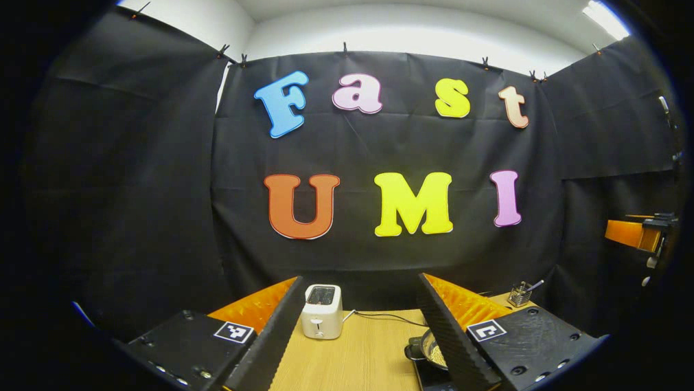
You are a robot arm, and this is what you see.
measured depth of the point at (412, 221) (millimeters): 819
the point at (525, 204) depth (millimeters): 783
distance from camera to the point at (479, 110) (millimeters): 844
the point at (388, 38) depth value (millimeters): 954
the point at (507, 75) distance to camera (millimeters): 857
